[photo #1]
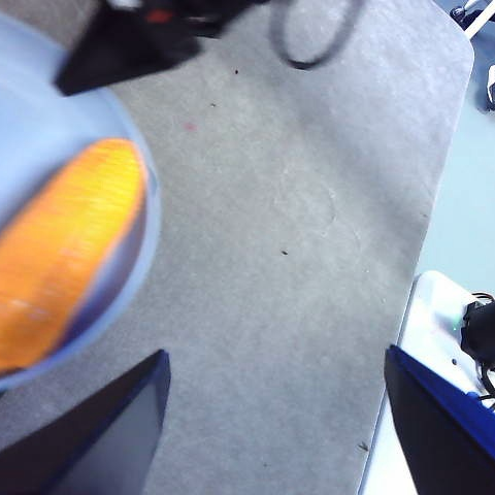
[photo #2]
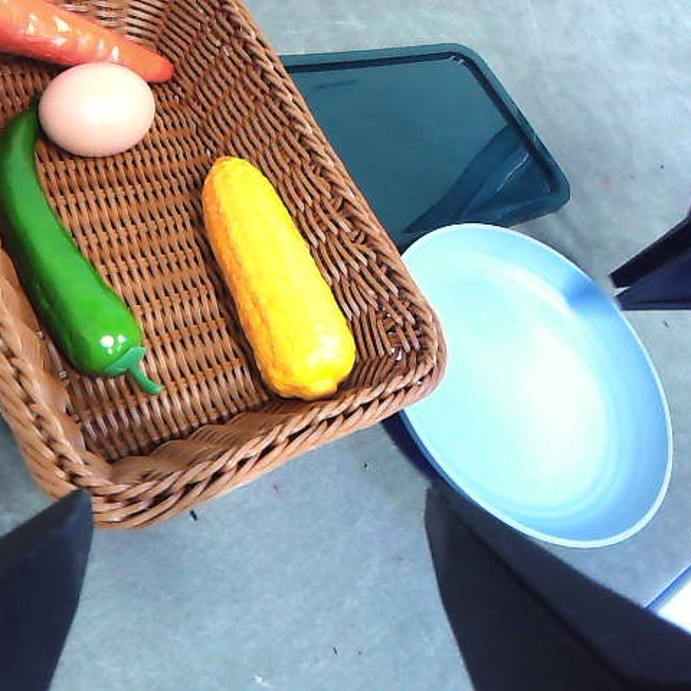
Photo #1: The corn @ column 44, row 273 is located 17.7 cm from the end effector's fingertips.
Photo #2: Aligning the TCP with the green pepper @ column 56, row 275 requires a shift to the left.
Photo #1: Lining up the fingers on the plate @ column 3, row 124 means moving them 17.6 cm to the left and 4.0 cm up.
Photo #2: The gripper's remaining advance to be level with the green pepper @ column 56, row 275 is 16.6 cm.
